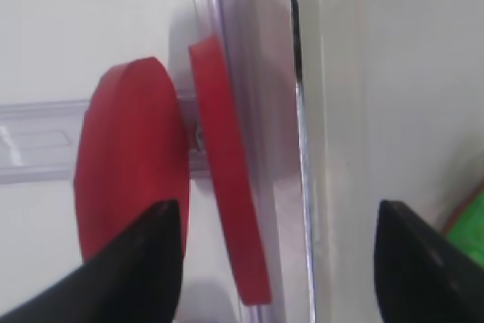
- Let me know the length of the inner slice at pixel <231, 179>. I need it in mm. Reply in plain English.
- From one end to the other, the inner slice at pixel <231, 179> is roughly 73 mm.
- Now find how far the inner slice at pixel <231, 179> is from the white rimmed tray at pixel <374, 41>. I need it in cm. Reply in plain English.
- The straight-line distance between the white rimmed tray at pixel <374, 41> and the inner slice at pixel <231, 179> is 9.3 cm.
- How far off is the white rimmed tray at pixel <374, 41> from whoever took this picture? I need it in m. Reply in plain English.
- In camera coordinates, the white rimmed tray at pixel <374, 41> has a depth of 0.181 m.
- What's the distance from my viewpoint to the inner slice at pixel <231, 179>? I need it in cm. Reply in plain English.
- The z-distance from the camera to the inner slice at pixel <231, 179> is 11.2 cm.
